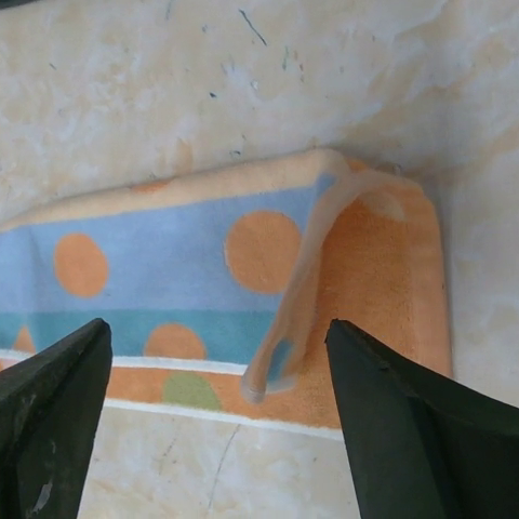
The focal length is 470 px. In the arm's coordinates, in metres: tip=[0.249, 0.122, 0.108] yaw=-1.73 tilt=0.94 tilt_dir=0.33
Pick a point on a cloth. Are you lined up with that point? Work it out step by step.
Cloth: at (216, 260)
Going straight down, the gripper lands at: (322, 294)
Gap right in the image ~ -0.061 m
Gap up in the image ~ 0.014 m
Image right, in the arm's axes = (cos(yaw), sin(yaw)) = (cos(-1.73), sin(-1.73)) = (-0.159, -0.987)
Image up, in the arm's axes = (-sin(yaw), cos(yaw)) = (0.987, -0.159)
Move = gap right * image right + gap up * image up = -0.061 * (-0.159, -0.987) + 0.014 * (0.987, -0.159) = (0.024, 0.058) m
New position = tip + move = (0.249, 0.122) + (0.024, 0.058) = (0.273, 0.180) m
Length of the move = sqrt(0.024**2 + 0.058**2) = 0.063 m
Lined up (within 0.02 m)? 0.063 >= 0.02, so no
